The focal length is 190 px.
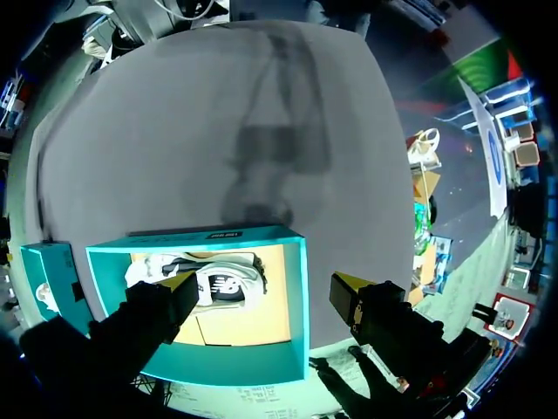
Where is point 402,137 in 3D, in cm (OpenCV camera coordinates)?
(36.8, -20.3, 40.1)

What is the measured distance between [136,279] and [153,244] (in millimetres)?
129

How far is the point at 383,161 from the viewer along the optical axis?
15.44 inches

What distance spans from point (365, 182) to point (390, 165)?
0.099m

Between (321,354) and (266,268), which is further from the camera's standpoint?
(321,354)

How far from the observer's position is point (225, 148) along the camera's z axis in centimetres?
35.2

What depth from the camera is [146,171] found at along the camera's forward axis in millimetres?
334

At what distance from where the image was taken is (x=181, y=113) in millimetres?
338

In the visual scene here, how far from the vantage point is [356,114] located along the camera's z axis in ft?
1.252

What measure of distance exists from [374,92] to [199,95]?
1.522ft

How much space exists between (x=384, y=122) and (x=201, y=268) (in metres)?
0.544

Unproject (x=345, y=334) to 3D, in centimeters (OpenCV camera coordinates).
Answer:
(20.0, 34.4, 39.0)

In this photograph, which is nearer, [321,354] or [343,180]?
[343,180]

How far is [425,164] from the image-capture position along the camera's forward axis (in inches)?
28.66

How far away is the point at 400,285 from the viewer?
409 mm

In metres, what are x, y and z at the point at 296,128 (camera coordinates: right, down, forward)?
(0.051, -0.171, 0.367)

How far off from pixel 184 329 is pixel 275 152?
1.512 ft

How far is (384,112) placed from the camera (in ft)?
1.286

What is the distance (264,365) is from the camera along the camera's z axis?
28.9 centimetres

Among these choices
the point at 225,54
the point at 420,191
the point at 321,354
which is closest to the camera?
the point at 225,54

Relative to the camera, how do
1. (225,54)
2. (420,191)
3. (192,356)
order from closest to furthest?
(192,356) → (225,54) → (420,191)

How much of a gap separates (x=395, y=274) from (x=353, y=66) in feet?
1.979
